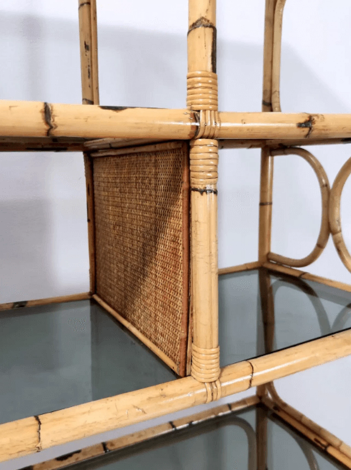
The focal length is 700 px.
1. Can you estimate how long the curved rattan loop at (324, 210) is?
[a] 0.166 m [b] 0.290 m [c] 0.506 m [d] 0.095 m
b
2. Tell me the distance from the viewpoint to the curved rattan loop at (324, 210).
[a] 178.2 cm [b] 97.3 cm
a
